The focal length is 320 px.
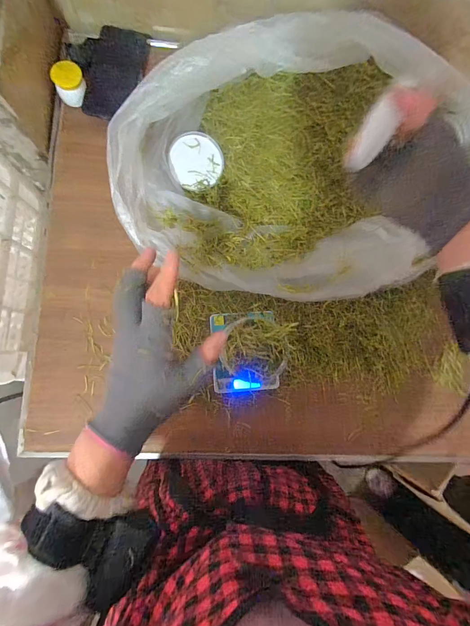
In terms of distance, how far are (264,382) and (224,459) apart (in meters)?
0.132

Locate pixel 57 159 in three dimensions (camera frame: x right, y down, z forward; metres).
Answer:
(-0.294, -0.254, 0.532)

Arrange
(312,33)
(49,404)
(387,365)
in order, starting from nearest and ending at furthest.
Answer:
(312,33), (49,404), (387,365)

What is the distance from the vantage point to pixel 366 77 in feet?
1.524

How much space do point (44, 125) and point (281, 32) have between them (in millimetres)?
391

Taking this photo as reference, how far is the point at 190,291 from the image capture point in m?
0.523

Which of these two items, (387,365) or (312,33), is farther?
(387,365)

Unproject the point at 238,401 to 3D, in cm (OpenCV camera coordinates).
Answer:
(0.5, 14.3, 51.6)

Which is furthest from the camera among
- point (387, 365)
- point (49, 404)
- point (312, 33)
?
point (387, 365)

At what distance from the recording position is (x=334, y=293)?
478 mm

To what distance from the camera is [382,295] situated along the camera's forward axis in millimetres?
557

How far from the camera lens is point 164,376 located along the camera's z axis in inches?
10.57

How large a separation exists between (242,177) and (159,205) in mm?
141

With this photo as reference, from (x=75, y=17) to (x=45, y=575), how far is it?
765 millimetres

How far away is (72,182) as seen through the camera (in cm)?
53.5

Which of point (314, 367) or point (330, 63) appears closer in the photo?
point (330, 63)

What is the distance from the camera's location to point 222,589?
185 millimetres

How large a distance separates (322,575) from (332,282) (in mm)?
358

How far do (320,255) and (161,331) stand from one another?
0.299 metres

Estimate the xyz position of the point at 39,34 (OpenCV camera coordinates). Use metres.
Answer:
(-0.301, -0.429, 0.494)

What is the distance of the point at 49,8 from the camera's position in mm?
516

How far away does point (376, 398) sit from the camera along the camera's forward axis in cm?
54.8

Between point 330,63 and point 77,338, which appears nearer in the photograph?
point 330,63
